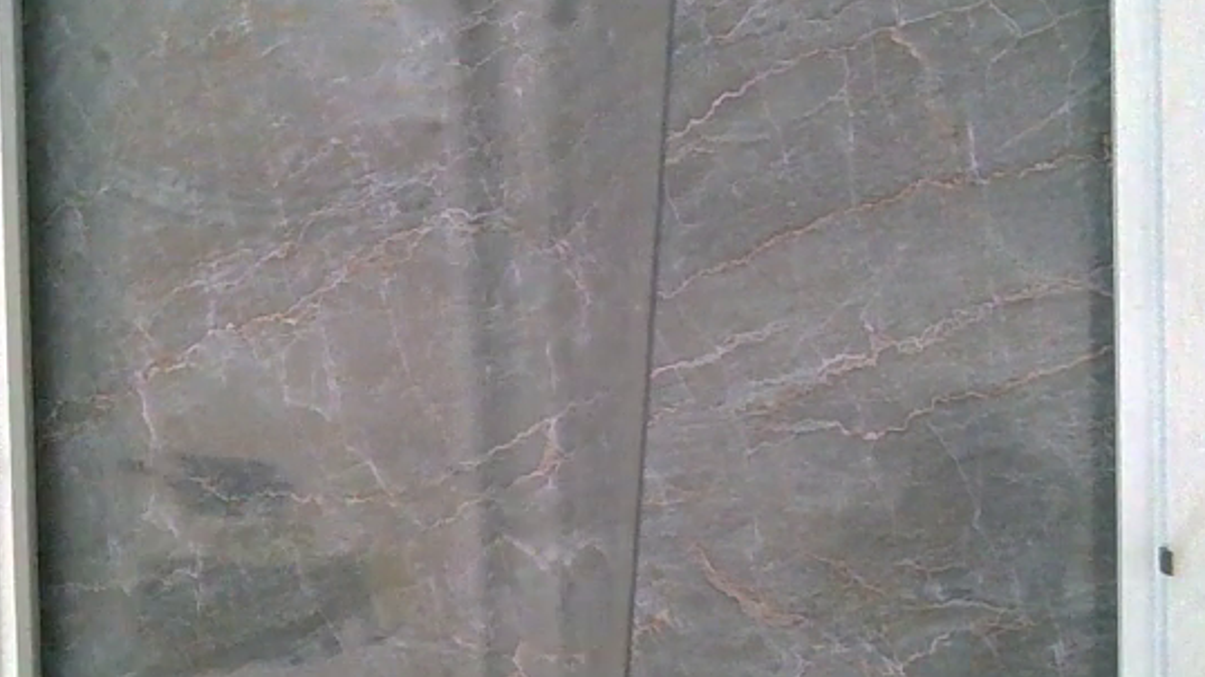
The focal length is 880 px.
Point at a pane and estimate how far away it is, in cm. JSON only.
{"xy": [876, 575], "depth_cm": 19.2}
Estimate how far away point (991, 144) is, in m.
0.182
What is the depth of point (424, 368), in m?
0.231
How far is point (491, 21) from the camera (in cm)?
22.2
